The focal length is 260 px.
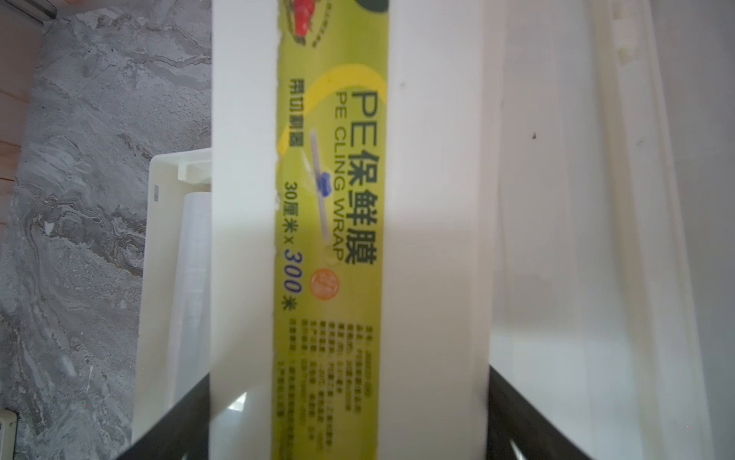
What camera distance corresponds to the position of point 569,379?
121 millimetres

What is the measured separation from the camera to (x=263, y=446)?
0.072 metres

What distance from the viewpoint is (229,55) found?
0.070m

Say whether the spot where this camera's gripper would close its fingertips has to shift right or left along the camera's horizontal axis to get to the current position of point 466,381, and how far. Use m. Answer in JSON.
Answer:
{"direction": "right", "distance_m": 0.028}

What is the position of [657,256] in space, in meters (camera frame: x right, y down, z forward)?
(0.140, 0.013, 0.118)

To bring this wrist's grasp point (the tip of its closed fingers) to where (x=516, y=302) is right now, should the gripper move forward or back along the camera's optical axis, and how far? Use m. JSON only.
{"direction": "forward", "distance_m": 0.033}

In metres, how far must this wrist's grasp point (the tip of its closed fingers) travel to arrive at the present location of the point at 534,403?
0.095

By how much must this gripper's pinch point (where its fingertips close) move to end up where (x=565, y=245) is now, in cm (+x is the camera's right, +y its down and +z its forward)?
(10.4, -4.2, 3.1)

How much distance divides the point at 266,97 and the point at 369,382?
2.98 inches

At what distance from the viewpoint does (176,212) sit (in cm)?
22.2

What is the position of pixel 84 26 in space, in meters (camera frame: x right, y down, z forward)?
(-0.401, -0.279, 0.383)

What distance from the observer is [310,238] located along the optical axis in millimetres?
69

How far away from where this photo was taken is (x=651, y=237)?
0.119 m

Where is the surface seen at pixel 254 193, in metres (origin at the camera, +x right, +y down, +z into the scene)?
(-0.027, -0.009, 0.070)

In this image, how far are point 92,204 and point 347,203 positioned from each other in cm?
44.3

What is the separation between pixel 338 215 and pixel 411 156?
2.3 cm

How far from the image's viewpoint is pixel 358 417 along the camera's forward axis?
0.227 feet

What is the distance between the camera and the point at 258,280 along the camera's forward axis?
0.071m

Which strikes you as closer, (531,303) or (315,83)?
(315,83)

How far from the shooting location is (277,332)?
7.1 cm

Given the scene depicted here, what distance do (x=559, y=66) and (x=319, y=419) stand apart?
0.596ft

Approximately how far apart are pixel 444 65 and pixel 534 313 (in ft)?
0.395

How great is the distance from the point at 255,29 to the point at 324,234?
54 mm

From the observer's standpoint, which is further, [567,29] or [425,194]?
[567,29]

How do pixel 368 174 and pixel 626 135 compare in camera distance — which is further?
pixel 626 135
